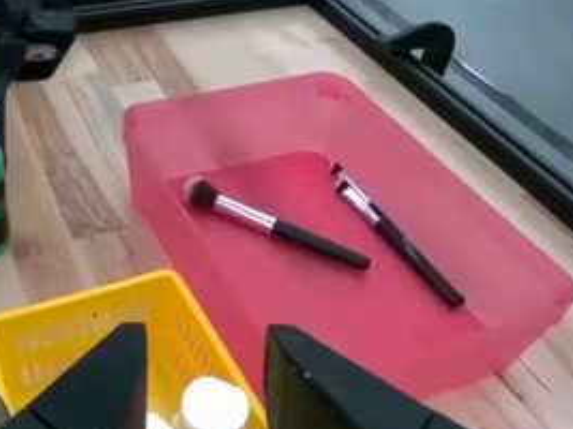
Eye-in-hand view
The image puts the point at [125, 52] at a depth of 26.7in.
The image puts the point at [385, 397] at a depth of 3.2in.
The image puts the point at [121, 316] at a depth of 15.0in.
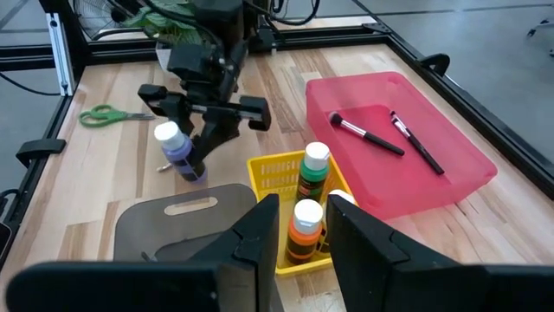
The image puts the point at [118, 59] at a depth of 24.3in.
The image puts the point at [370, 131] at a depth of 19.8in.
The image puts the point at [434, 142] at a depth of 17.9in.
